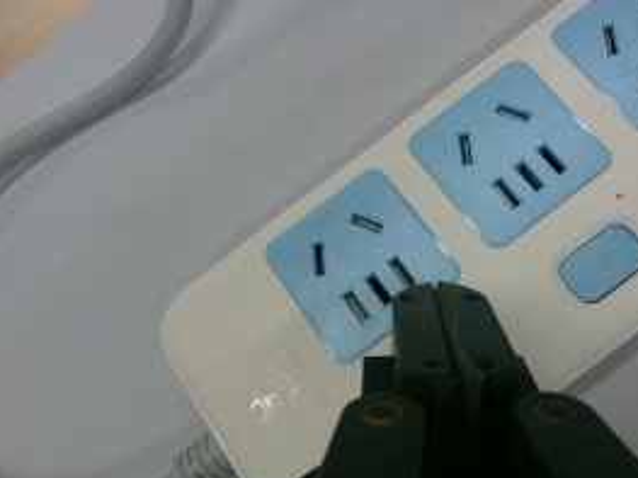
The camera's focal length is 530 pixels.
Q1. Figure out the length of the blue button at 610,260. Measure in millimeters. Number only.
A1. 18

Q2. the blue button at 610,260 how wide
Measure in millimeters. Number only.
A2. 11

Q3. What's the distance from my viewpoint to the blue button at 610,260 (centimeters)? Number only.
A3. 11.3

